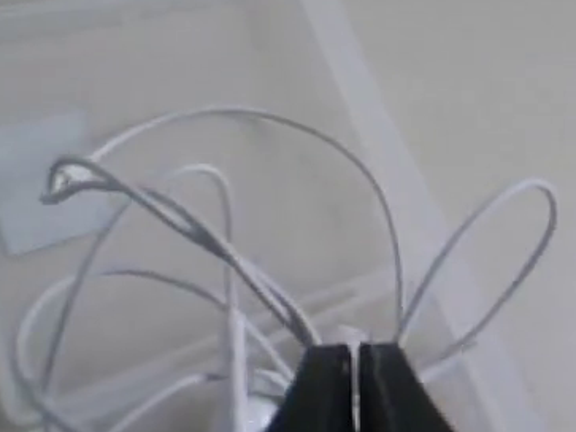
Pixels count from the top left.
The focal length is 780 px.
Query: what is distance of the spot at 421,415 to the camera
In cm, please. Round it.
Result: approx. 9 cm
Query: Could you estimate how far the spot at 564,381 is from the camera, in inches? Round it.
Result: approx. 9 in
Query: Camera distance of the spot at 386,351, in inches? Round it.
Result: approx. 4 in
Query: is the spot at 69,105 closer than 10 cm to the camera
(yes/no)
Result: no
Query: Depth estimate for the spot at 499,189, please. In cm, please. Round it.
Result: approx. 23 cm
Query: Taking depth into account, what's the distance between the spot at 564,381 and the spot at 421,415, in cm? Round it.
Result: approx. 14 cm
